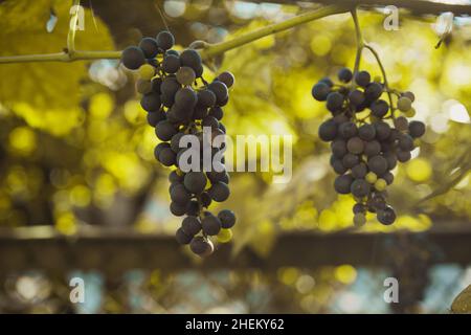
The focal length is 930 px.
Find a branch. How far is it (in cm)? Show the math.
Position in the image: (271, 29)
Edges: (201, 53), (348, 7)
Size in the image = √((348 − 201)² + (53 − 7)²) = 154 px
Real size ≈ 10.5 cm
Depth = focal length × real size / size in the image = 930 × 10.5 / 154 = 63.4 cm
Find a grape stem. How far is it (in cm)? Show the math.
Position in the image: (374, 53)
Edges: (351, 10), (395, 118)
Size in the image = √((395 − 351)² + (118 − 10)²) = 117 px
Real size ≈ 8.3 cm
Depth = focal length × real size / size in the image = 930 × 8.3 / 117 = 66.0 cm
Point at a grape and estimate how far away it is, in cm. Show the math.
Position in the image: (180, 119)
Edges: (161, 31), (211, 251)
Size in the image = √((211 − 161)² + (251 − 31)²) = 226 px
Real size ≈ 14.4 cm
Depth = focal length × real size / size in the image = 930 × 14.4 / 226 = 59.3 cm
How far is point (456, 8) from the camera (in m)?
0.634
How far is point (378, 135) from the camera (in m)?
0.667
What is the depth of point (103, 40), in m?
0.811
